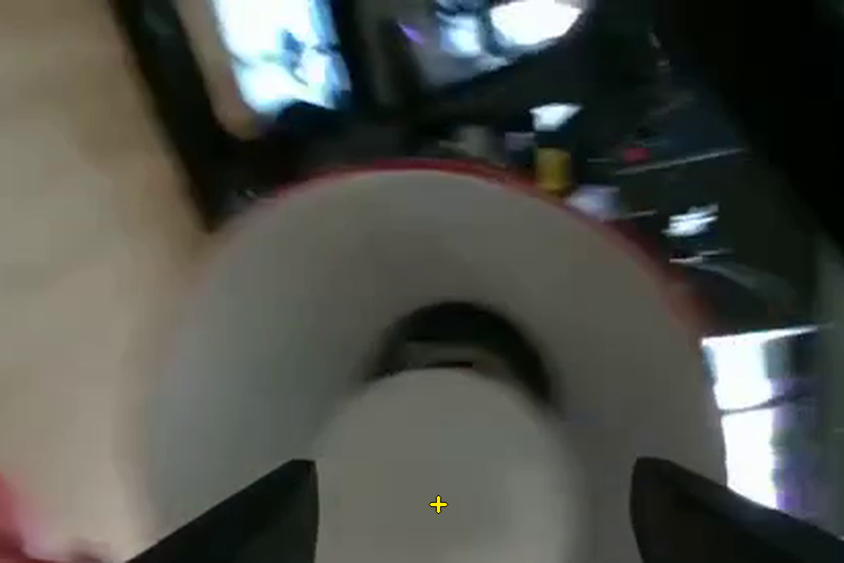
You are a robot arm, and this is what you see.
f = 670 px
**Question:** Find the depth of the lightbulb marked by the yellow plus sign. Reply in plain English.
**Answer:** I'd say 151 mm.

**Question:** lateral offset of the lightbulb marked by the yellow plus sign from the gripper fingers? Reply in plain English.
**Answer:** 6 mm left to line up with the lightbulb marked by the yellow plus sign.

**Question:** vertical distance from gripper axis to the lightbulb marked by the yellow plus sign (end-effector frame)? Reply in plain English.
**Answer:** Moving 25 mm down aligns it.

